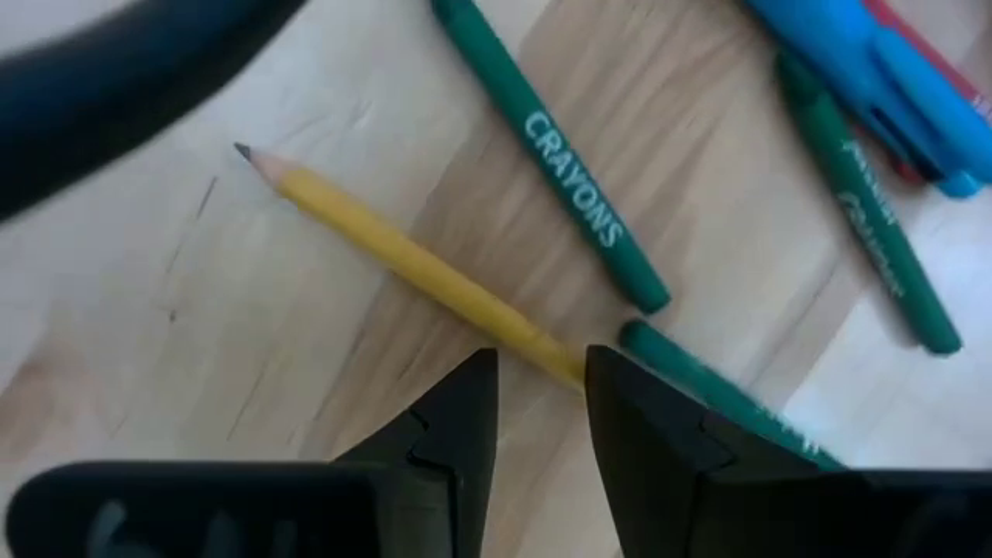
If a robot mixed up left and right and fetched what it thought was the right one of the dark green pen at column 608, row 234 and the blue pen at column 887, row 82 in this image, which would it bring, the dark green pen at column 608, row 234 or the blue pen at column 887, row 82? the dark green pen
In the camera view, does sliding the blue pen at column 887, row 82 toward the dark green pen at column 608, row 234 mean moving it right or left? left
